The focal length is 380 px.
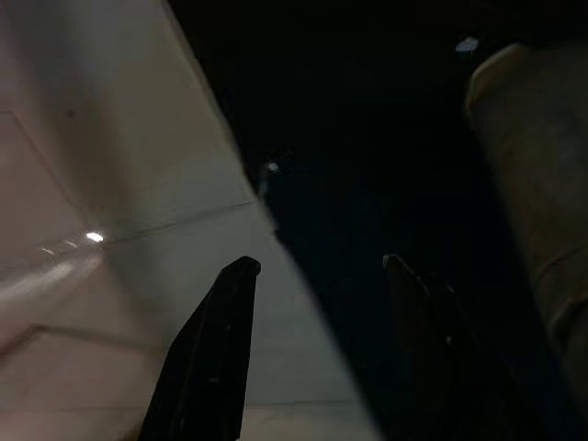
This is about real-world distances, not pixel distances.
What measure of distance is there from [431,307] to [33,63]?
102.7 centimetres

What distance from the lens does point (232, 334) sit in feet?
0.254

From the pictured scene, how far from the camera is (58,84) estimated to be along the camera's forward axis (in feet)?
2.697

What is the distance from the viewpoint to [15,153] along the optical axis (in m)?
0.908

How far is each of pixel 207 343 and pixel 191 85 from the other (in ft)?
2.334

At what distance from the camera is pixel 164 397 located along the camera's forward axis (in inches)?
2.54

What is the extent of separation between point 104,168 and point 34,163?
0.210m

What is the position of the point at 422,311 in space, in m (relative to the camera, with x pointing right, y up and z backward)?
(0.028, -0.021, -0.085)

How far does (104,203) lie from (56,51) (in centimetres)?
34.4

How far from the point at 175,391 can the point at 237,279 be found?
0.108ft

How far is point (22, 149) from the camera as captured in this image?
89.7cm

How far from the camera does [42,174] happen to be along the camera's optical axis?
90.6 cm

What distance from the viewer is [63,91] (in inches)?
32.41

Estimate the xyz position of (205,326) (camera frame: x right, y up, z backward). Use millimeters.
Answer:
(-20, -23, -77)

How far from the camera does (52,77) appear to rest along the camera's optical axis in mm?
819

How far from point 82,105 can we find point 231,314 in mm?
919

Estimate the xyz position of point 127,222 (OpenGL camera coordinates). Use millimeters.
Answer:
(-414, -11, -886)

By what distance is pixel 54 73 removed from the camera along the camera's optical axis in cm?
81.6
